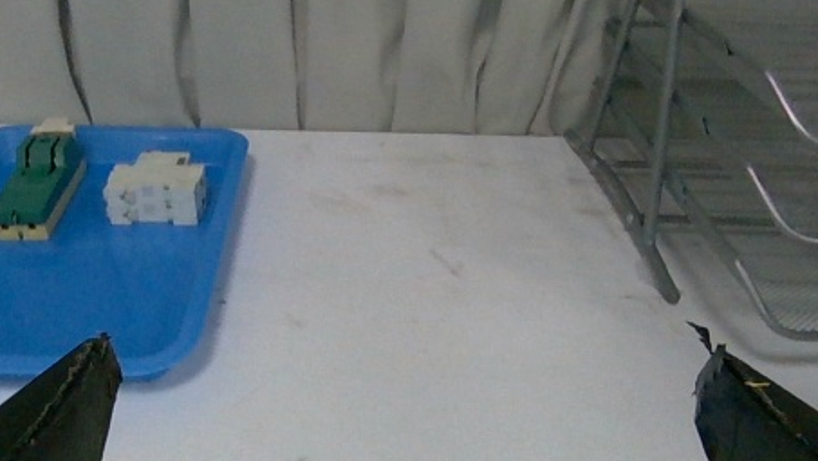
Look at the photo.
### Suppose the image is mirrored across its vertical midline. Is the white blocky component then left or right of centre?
Right

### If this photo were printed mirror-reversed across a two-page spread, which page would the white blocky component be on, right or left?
Right

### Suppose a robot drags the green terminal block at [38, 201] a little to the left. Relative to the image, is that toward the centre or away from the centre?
Away from the centre

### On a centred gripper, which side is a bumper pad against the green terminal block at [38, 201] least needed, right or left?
Right

